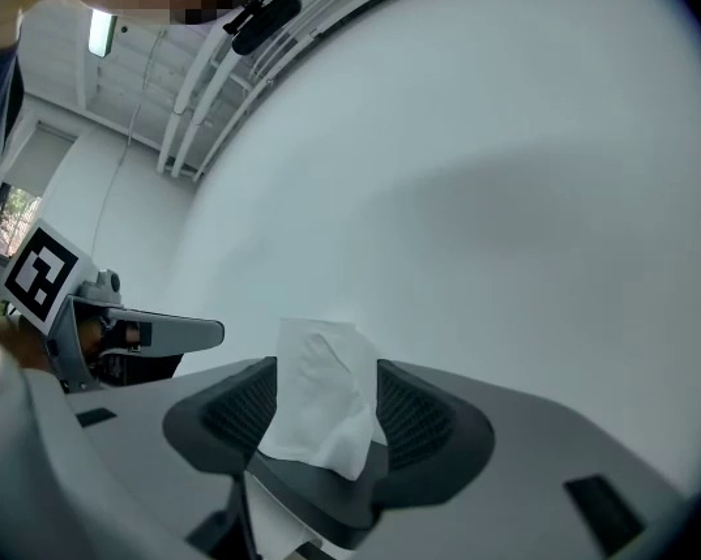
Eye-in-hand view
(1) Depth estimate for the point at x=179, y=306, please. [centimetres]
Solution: 73.3 cm
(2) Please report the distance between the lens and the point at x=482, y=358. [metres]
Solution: 0.127 m
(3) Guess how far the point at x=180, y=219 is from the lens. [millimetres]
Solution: 1538 mm
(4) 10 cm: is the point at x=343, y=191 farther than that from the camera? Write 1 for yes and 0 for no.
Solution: 1
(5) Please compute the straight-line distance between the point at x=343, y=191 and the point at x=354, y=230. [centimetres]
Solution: 6.7 cm
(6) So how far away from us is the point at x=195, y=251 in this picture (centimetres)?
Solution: 75.8 cm
